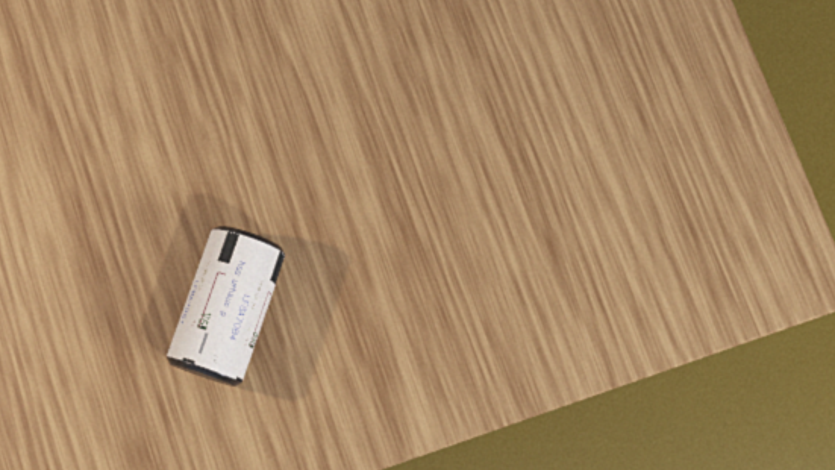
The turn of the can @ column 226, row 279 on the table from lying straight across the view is 72°.
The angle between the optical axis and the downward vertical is 12°.
